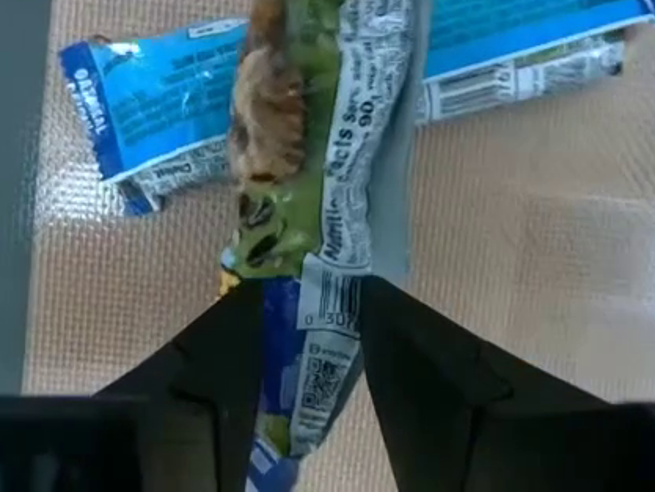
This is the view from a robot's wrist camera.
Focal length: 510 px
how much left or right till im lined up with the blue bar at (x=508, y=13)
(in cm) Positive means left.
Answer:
-4.2
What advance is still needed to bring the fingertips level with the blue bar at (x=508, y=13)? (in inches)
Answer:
0.9
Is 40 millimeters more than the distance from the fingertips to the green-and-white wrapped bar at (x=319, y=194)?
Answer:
yes
